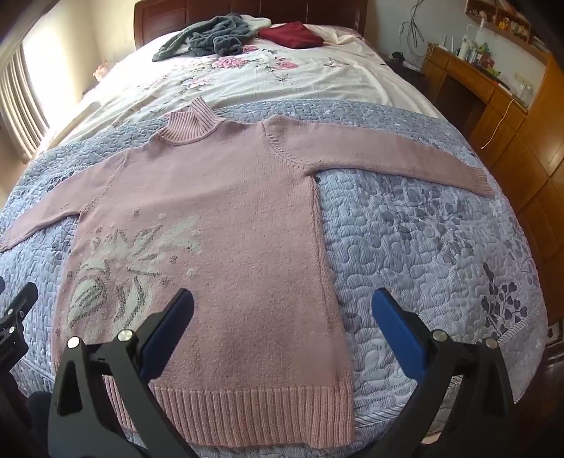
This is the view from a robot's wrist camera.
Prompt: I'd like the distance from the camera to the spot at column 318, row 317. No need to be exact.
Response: The depth at the spot at column 318, row 317 is 22cm.

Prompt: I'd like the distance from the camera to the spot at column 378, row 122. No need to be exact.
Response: The depth at the spot at column 378, row 122 is 44cm.

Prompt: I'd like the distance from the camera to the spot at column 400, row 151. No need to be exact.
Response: The depth at the spot at column 400, row 151 is 37cm.

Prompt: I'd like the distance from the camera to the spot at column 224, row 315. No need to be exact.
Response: The depth at the spot at column 224, row 315 is 22cm.

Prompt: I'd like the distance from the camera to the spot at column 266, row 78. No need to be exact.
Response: The depth at the spot at column 266, row 78 is 60cm.

